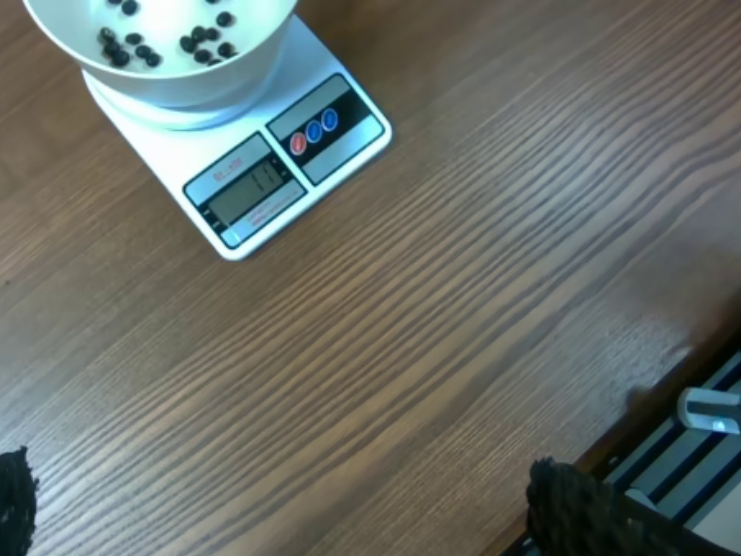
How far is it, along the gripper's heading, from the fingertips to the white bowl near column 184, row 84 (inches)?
9.6 inches along the approach axis.
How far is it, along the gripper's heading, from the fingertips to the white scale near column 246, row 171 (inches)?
11.5 inches along the approach axis.
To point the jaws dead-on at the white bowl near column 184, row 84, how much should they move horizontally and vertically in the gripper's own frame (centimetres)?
Move the gripper 6.0 centimetres left and 4.9 centimetres up.
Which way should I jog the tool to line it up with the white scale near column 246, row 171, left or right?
Looks like left.
